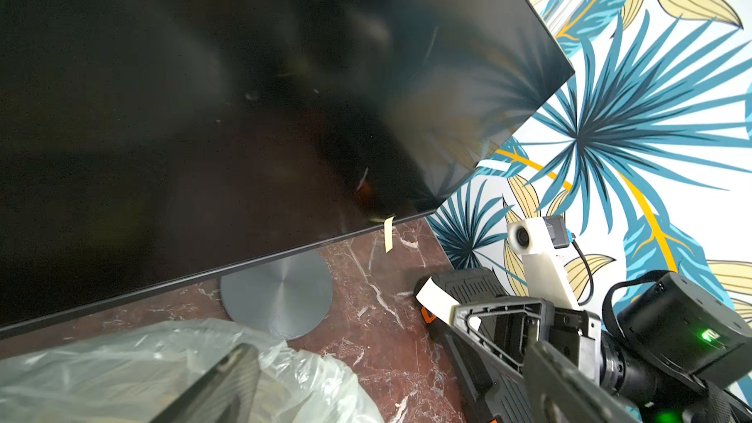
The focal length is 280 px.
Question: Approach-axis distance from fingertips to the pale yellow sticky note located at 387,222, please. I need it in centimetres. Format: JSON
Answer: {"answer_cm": 36.7}

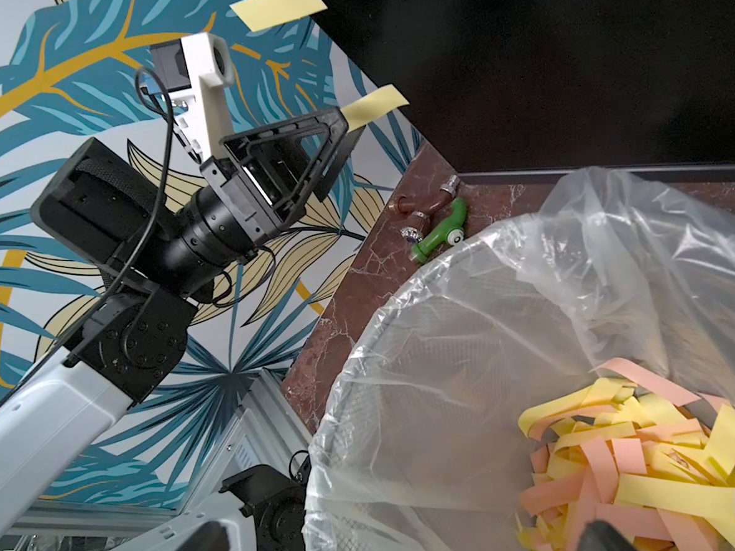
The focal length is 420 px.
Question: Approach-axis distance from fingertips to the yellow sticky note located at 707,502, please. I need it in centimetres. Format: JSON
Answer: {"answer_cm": 13.2}

